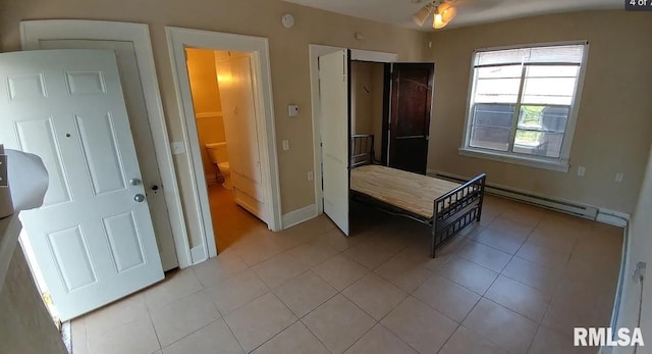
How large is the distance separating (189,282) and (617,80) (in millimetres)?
5126

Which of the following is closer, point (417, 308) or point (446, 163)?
point (417, 308)

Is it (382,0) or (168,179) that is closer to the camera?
(168,179)

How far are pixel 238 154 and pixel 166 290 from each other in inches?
72.3

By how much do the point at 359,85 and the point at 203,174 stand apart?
10.9ft

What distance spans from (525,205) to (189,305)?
4393 millimetres

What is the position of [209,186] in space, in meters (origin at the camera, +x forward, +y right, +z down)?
(5.16, -2.15, 0.17)

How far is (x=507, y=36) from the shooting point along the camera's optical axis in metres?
3.99

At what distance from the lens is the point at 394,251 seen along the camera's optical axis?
2.96 m

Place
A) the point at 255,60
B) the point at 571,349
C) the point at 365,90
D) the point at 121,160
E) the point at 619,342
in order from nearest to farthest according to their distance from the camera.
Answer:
the point at 619,342
the point at 571,349
the point at 121,160
the point at 255,60
the point at 365,90

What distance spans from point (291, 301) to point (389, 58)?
3543 millimetres

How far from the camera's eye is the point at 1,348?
0.57 meters

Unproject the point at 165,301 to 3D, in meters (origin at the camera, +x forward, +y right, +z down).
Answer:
(2.34, -1.34, 1.04)

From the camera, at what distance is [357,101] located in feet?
16.5

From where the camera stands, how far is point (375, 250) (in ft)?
9.80

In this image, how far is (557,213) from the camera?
3.77m

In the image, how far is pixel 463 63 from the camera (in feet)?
14.9

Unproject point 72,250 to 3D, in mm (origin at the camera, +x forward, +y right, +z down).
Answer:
(2096, -1898, 550)

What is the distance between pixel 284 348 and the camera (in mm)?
1888

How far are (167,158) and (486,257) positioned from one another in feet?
10.5

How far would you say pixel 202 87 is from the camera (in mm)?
5000

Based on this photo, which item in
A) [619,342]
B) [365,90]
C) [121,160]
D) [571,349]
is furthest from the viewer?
[365,90]

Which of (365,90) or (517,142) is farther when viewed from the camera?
(365,90)
